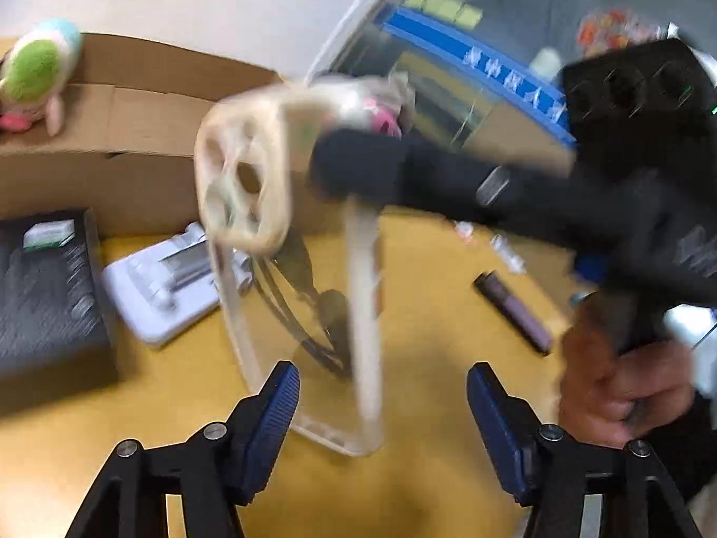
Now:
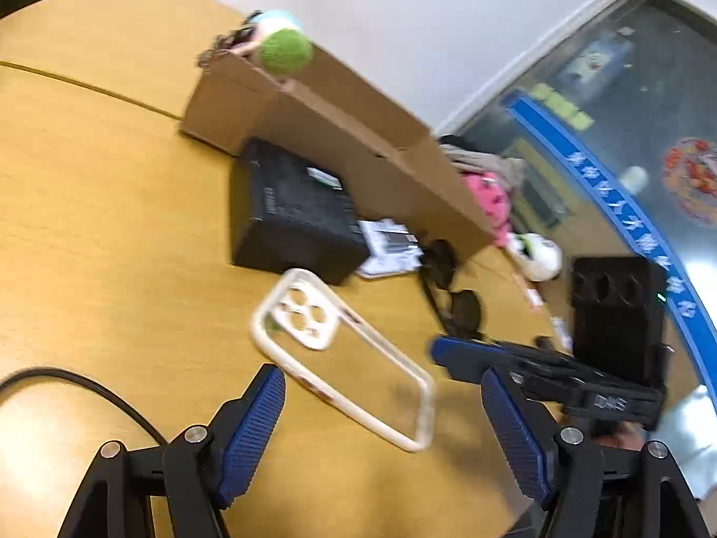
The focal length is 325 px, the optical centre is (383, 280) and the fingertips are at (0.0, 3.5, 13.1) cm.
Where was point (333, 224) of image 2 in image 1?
[41, 326]
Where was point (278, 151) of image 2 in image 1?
out of view
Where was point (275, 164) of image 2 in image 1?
out of view
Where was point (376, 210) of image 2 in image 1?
[165, 220]
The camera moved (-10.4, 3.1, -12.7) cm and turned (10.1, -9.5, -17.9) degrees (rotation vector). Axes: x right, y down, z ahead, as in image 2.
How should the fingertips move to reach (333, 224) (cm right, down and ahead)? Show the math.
Same point in image 1: (41, 326)
Lens distortion: too large to triangulate
Estimated depth ≈ 24.1 cm
Right of the camera = (x - centre x) * depth / focal length = (333 - 383) * 24.1 / 325 = -3.7 cm
Down from the camera = (y - centre y) * depth / focal length = (224 - 280) * 24.1 / 325 = -4.2 cm
Offset = (right, down, depth) - fingertips = (-3.7, -4.2, 24.1) - (0.0, 3.5, 13.1) = (-3.7, -7.7, 11.0) cm
Is that point where the fingertips would close? no
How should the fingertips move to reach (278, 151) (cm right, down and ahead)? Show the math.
Same point in image 1: out of view, so can't triangulate
Estimated depth ≈ 24.9 cm
Right of the camera ≈ -8.9 cm
Down from the camera ≈ -10.9 cm
Offset = (right, down, depth) - fingertips = (-8.9, -10.9, 24.9) - (0.0, 3.5, 13.1) = (-8.9, -14.4, 11.8) cm
Is that point where the fingertips would close? no
